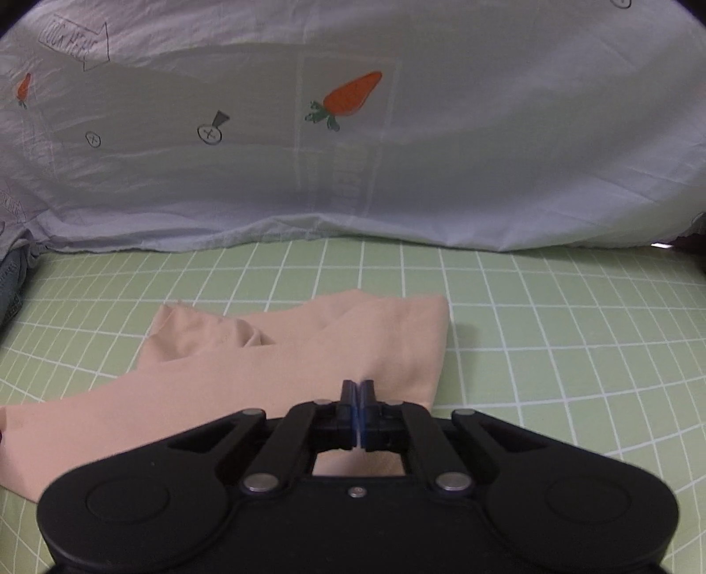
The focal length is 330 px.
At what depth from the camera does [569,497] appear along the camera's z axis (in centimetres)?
4.4

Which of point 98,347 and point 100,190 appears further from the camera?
point 100,190

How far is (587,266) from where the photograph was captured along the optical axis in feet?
0.960

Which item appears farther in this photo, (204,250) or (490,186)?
(204,250)

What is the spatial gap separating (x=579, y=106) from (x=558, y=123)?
27 millimetres

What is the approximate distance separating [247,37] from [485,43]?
0.600 feet

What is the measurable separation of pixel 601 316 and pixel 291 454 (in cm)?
29.4

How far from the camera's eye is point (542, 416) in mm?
186

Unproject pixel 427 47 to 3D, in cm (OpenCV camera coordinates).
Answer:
(4.9, -19.5, 18.6)

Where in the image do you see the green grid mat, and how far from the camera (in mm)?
(552,331), 235 mm

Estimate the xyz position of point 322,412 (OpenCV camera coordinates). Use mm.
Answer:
(-12, 32, 98)

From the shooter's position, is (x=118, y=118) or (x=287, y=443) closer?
(x=287, y=443)

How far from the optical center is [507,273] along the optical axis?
28.6 cm

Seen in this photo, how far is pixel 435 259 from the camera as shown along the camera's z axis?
11.93 inches

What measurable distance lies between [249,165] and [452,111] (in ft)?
0.641

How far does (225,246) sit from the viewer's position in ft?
1.099

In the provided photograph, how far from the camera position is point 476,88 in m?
0.208

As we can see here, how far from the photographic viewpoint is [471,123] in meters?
0.234
